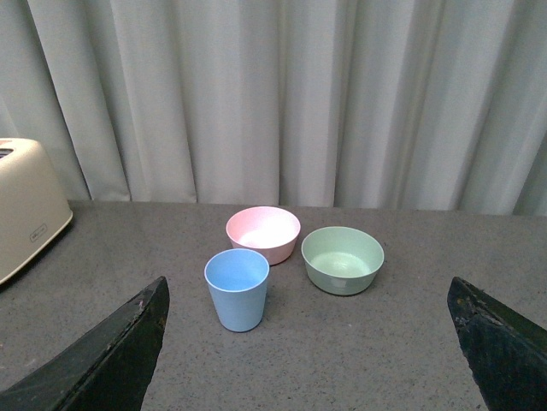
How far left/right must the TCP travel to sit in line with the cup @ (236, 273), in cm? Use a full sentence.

Centering the tool tip on the cup @ (236, 273) calls for a sideways translation of 5.9 cm left.

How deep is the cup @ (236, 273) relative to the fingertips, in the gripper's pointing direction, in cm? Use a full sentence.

Counting only the direction the gripper points, the cup @ (236, 273) is ahead of the jaw tips by 27.2 cm.

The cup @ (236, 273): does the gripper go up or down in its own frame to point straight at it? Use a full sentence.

For pointing at the cup @ (236, 273), the required vertical shift in the gripper's frame is down.

